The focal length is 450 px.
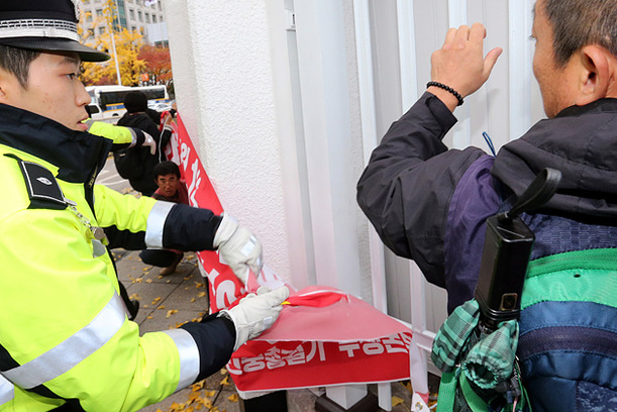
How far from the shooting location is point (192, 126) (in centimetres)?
374

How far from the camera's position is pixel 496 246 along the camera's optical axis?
71 cm

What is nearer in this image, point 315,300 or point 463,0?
point 463,0

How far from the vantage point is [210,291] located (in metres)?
2.20

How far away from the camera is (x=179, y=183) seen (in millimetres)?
5227

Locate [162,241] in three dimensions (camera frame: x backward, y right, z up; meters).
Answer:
(-2.05, -0.66, -0.15)

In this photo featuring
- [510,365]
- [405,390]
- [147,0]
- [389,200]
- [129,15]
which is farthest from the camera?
[129,15]

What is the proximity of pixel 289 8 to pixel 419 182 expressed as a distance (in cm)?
149

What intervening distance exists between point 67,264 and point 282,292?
0.82 m

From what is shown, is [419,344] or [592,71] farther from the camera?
[419,344]

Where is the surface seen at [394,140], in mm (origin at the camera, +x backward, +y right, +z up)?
(-1198, 233, 179)

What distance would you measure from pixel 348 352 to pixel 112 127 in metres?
3.47

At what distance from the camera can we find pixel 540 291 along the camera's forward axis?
2.38 ft

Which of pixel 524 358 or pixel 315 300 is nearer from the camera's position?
pixel 524 358

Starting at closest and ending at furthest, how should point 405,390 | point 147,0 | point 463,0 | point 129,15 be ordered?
point 463,0 → point 405,390 → point 147,0 → point 129,15

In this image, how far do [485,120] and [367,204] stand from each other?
0.91 metres

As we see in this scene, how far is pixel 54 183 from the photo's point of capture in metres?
1.26

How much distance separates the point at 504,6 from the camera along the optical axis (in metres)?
1.75

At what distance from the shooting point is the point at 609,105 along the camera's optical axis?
0.74 m

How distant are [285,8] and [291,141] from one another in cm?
67

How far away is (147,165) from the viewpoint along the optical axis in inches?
217

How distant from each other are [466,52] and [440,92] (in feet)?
0.50

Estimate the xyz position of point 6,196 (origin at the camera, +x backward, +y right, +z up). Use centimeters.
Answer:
(-115, -76, 3)
